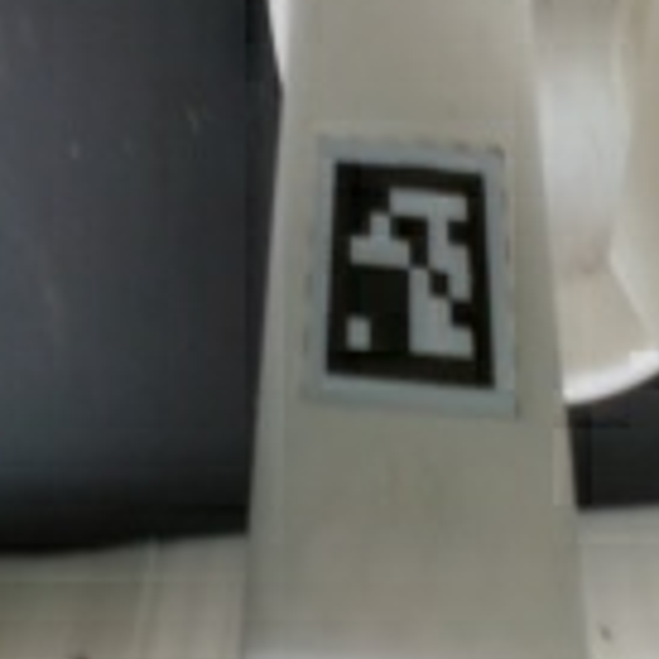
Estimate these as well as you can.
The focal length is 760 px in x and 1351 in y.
Q1. need distance the spot at <396, 21> to the spot at <598, 117>
[1] 134 millimetres
[2] 293 millimetres
[3] 61 millimetres
[4] 28 millimetres
A1. [3] 61 millimetres

Q2. What distance is the spot at <170, 372> from the camera at?
[1] 743 millimetres
[2] 373 millimetres
[3] 187 millimetres
A2. [3] 187 millimetres

Q3. The spot at <521, 40> — depth?
[1] 374 millimetres
[2] 197 millimetres
[3] 104 millimetres
A3. [3] 104 millimetres

Q4. I'm checking: the spot at <502, 310> further than 44 millimetres from the camera?
[1] Yes
[2] No
A4. [1] Yes

Q5. the spot at <598, 117> or the spot at <291, 238> nearer to camera
[1] the spot at <598, 117>
[2] the spot at <291, 238>
A5. [2] the spot at <291, 238>

